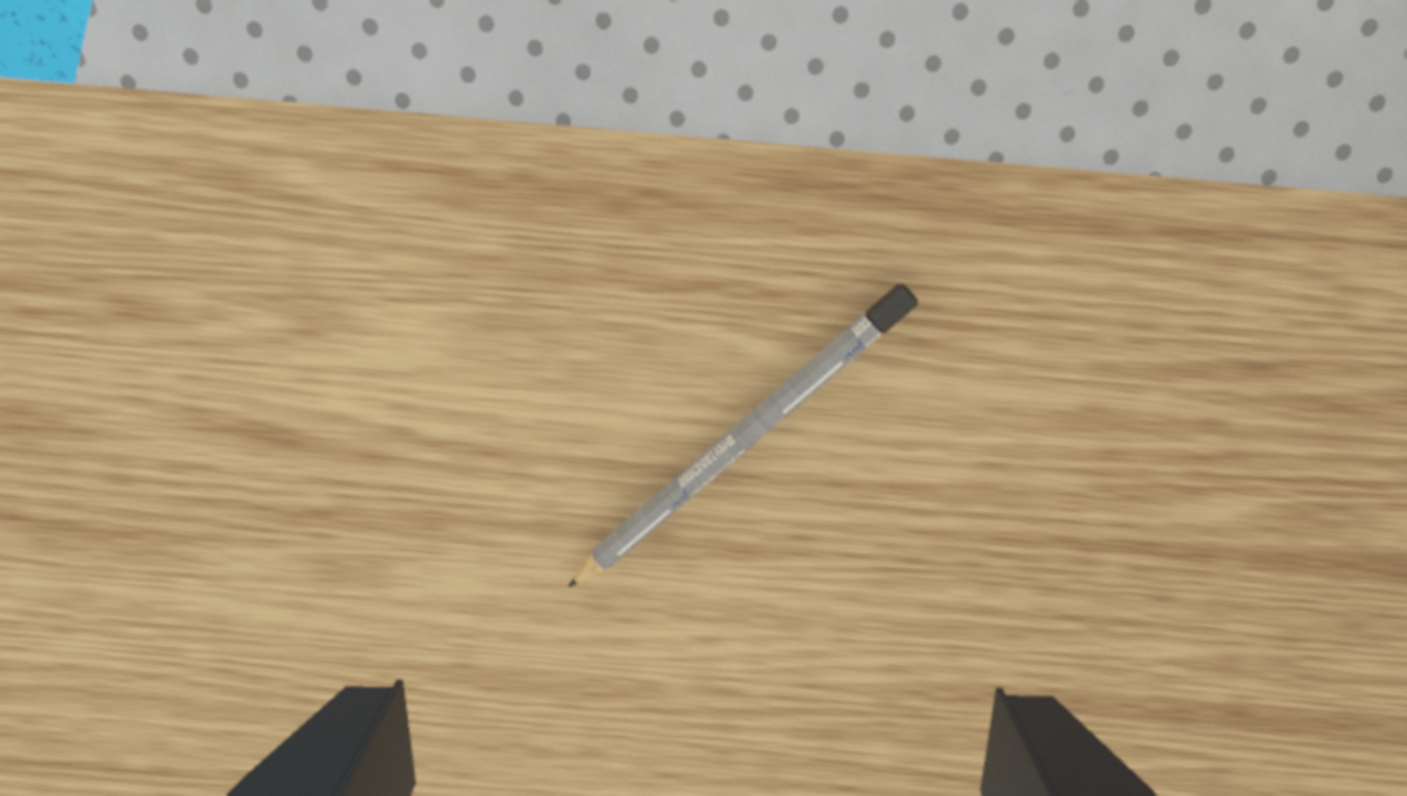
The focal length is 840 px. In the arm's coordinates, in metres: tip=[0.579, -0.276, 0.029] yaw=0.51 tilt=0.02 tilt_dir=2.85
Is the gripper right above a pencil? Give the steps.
Pencil: at (750, 428)
Where the gripper would land: (710, 434)
Offset right in the image ≈ 0.011 m
Offset up in the image ≈ 0.004 m
Image right, in the arm's axes = (cos(yaw), sin(yaw)) = (cos(0.51), sin(0.51)) = (0.873, 0.488)
Image up, in the arm's axes = (-sin(yaw), cos(yaw)) = (-0.488, 0.873)
Move = offset right × image right + offset up × image up = 0.011 × (0.873, 0.488) + 0.004 × (-0.488, 0.873) = (0.008, 0.009) m
New position = tip + move = (0.579, -0.276) + (0.008, 0.009) = (0.587, -0.267) m
Length of the move = √(0.008² + 0.009²) = 0.012 m
Lined up (within 0.02 m)? 0.012 < 0.02, so yes
